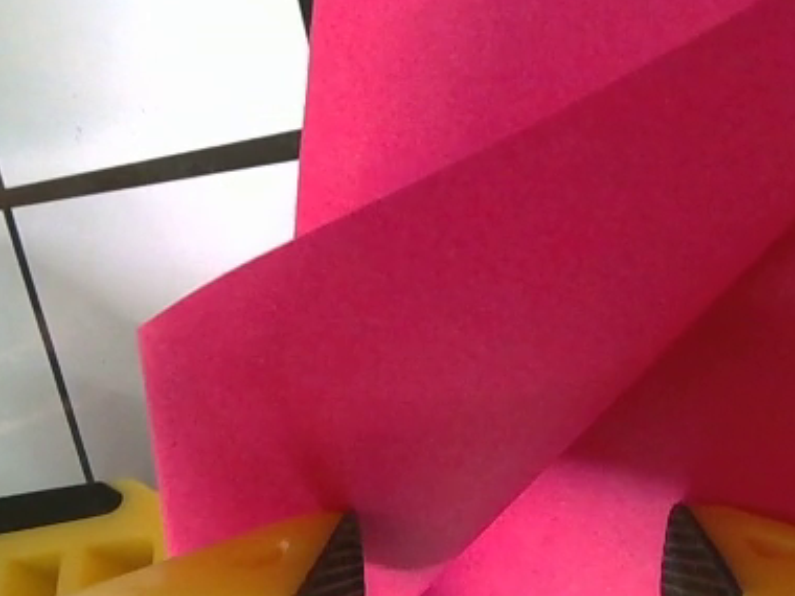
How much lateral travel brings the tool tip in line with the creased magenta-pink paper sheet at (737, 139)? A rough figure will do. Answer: My estimate is 2 cm right.
